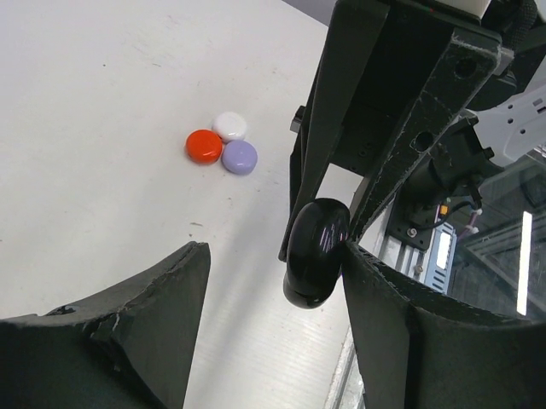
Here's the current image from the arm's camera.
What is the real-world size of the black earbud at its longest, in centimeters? 4.9 cm.
